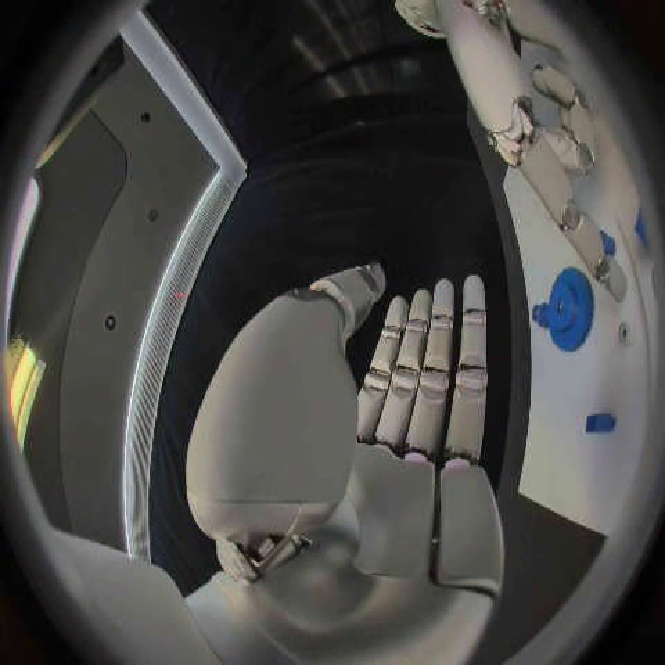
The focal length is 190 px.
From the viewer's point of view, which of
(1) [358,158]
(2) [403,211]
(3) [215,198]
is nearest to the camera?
(2) [403,211]

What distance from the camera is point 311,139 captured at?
3.590 ft

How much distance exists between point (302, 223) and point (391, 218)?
40.8 centimetres

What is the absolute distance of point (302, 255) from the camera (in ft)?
2.488

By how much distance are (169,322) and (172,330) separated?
0.157 ft

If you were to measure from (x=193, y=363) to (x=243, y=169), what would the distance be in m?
1.354

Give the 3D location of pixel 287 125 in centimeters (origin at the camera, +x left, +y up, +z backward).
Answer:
(35.4, 122.1, -103.0)

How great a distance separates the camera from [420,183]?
2.189 ft

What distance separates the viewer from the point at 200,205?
1.059 metres

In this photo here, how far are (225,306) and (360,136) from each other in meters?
1.129

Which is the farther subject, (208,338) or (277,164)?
(277,164)

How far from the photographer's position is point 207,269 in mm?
1028

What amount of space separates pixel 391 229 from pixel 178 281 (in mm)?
1305

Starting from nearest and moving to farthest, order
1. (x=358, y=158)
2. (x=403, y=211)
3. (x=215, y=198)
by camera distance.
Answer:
(x=403, y=211) < (x=358, y=158) < (x=215, y=198)

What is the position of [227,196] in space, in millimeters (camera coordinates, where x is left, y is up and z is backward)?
(862, 876, -1206)

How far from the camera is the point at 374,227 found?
67.9 cm

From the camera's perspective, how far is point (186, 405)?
2.487ft

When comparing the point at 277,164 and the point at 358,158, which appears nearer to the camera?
the point at 358,158

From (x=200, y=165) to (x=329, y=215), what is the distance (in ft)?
4.106

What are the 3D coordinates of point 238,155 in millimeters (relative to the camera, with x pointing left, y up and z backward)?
(839, 1230, -1223)

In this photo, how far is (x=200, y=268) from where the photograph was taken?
1.076 m

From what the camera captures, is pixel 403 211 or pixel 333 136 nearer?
pixel 403 211

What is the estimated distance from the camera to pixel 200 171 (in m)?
1.035
